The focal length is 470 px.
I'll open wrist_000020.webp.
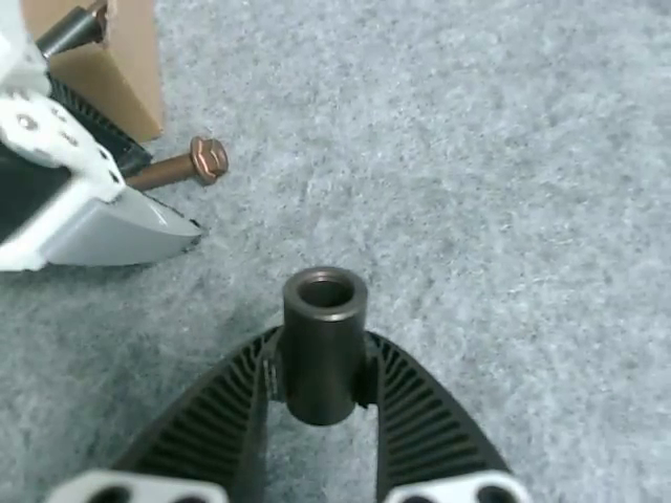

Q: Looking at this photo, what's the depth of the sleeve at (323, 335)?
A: 0.105 m
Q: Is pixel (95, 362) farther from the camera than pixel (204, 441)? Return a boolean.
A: True
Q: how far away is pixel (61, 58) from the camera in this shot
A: 0.184 m
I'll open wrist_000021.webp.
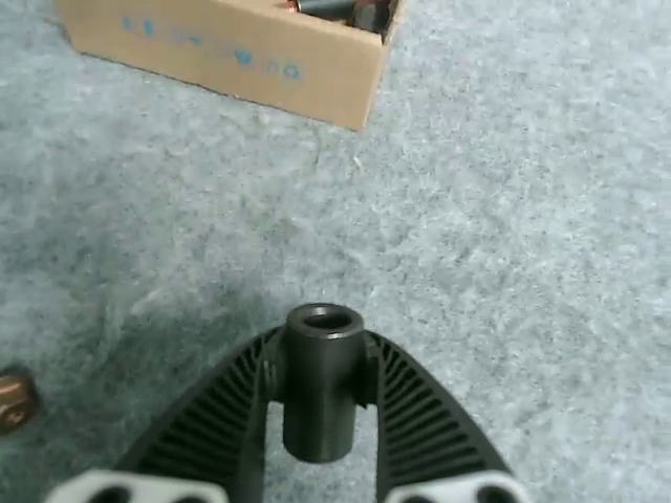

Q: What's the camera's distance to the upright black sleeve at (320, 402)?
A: 0.115 m
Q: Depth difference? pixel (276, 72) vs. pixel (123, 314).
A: 0.043 m
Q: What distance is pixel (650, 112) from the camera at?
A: 0.277 m
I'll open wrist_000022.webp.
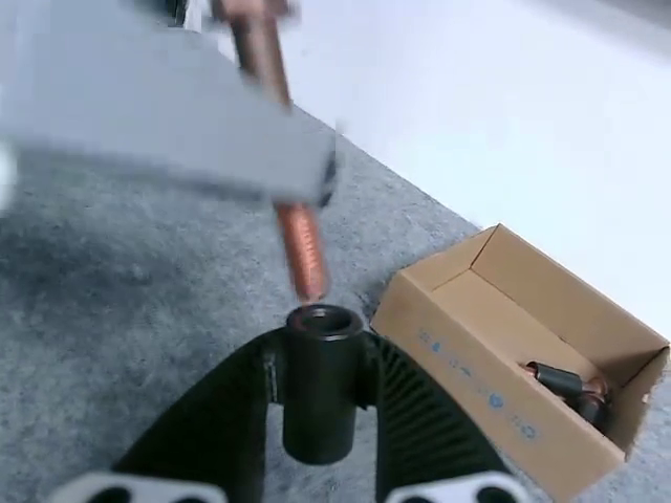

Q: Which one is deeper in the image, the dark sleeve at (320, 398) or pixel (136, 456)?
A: The dark sleeve at (320, 398)
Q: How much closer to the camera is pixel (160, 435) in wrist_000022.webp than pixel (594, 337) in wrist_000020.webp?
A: 0.075 m
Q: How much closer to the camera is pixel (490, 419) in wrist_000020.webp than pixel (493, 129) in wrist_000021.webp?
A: 0.099 m
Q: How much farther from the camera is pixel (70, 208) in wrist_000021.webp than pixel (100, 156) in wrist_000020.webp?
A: 0.064 m
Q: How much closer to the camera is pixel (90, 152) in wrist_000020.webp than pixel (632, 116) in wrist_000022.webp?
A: 0.265 m
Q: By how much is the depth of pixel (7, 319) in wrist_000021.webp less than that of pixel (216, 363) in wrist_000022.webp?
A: 0.083 m
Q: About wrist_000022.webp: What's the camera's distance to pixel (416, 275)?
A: 0.314 m
